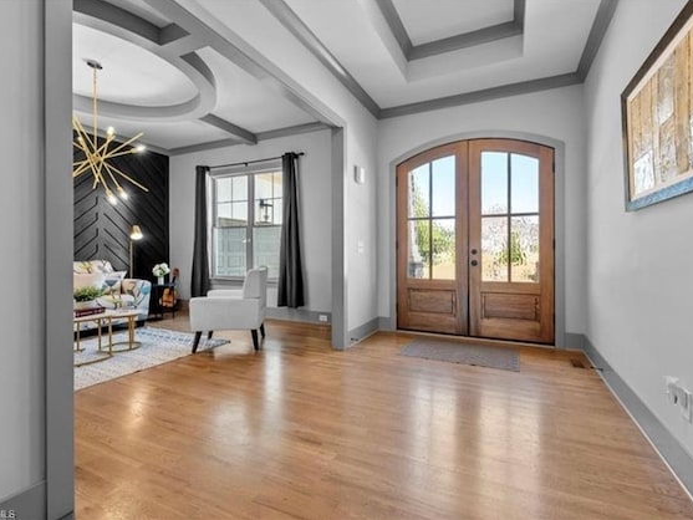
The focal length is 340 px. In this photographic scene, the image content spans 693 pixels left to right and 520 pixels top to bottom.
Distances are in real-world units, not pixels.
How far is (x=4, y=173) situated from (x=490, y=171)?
160 inches

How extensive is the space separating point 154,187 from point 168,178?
14.4 inches

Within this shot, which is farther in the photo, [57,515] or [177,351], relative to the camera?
[177,351]

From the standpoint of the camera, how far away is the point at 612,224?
8.44ft

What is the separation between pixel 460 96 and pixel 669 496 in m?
3.98

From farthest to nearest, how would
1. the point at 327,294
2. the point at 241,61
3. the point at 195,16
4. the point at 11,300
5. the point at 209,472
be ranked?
the point at 327,294, the point at 241,61, the point at 195,16, the point at 209,472, the point at 11,300

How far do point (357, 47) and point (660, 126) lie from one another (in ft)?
8.29

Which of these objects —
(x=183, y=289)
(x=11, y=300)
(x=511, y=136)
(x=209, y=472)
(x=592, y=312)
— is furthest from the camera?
(x=183, y=289)

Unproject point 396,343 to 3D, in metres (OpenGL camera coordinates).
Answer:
(0.59, -0.98, -3.94)

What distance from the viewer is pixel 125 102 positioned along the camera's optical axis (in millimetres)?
4674

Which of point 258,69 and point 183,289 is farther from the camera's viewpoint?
point 183,289

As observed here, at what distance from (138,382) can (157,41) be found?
2.91 m

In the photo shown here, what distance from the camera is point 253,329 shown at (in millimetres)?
3739

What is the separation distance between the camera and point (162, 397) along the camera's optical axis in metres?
2.56

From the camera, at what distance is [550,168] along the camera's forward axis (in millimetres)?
3704

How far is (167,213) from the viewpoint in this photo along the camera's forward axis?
6615 millimetres

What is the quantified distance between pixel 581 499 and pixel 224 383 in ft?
7.97

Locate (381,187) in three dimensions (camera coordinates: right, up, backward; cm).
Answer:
(48, 99, -461)

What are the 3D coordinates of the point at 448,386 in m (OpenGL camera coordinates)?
(0.82, -1.00, -2.68)

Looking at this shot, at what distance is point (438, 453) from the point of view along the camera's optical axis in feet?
5.81

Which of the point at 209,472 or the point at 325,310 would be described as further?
the point at 325,310

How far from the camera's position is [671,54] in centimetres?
157

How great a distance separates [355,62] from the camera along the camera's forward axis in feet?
11.4
